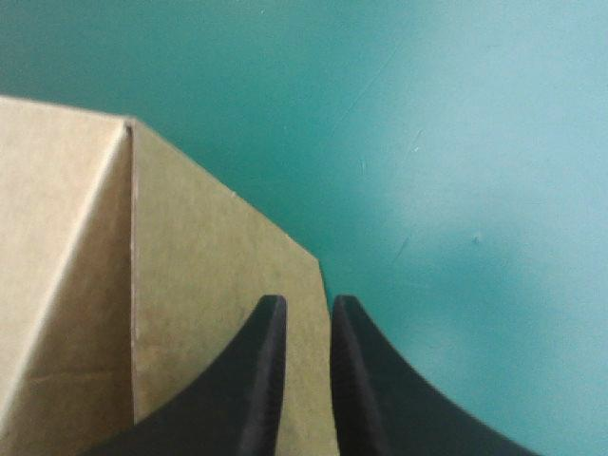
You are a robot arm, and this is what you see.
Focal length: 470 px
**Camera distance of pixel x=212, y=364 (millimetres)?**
85 mm

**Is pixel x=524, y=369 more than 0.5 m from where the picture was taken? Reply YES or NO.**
NO

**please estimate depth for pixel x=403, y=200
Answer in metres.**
0.267 m

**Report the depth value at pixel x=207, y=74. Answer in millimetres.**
315 mm

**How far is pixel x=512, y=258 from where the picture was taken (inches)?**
9.7 in

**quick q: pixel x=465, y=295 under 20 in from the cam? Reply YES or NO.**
YES

